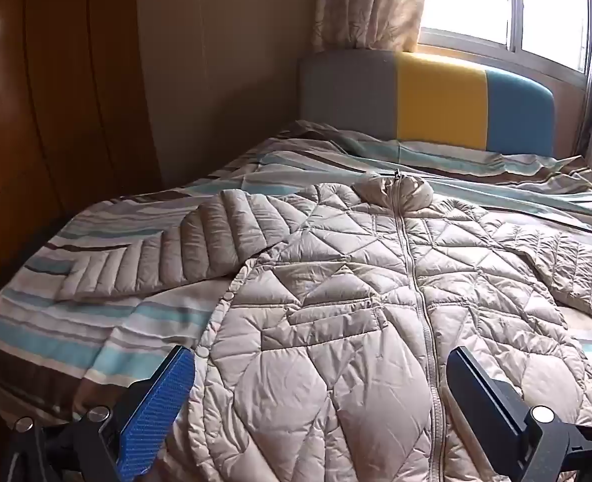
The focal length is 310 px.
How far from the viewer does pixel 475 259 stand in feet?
1.439

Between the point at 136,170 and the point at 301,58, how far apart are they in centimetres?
109.4

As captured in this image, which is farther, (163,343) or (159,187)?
(159,187)

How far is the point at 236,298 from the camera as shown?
39.6 cm

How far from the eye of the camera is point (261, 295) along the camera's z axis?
39.6 cm

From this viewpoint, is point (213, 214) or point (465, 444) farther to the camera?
point (213, 214)

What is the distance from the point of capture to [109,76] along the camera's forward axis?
1.208 meters

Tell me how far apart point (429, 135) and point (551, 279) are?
0.830 meters

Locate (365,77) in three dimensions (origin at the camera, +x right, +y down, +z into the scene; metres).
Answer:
(0.254, -0.638, 1.056)

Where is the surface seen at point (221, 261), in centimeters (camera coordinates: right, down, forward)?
(-11.7, 3.0, 47.5)

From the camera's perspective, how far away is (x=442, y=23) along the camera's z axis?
111.3cm

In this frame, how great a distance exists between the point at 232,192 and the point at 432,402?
45.1 centimetres

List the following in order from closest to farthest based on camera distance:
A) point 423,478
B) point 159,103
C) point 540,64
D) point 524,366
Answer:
point 423,478 < point 524,366 < point 540,64 < point 159,103

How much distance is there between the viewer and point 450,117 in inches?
40.52

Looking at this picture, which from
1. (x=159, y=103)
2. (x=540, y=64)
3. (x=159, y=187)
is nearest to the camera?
(x=540, y=64)

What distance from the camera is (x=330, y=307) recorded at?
0.367m

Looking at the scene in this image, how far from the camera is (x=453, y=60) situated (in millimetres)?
986

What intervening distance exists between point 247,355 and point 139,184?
1.627m

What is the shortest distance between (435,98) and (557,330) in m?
1.003

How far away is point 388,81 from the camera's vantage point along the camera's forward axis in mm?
1039

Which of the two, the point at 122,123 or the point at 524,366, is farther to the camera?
the point at 122,123

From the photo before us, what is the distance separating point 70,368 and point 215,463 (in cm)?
28.1

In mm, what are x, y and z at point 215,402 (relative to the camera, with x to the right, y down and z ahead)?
(-83, 158, 271)
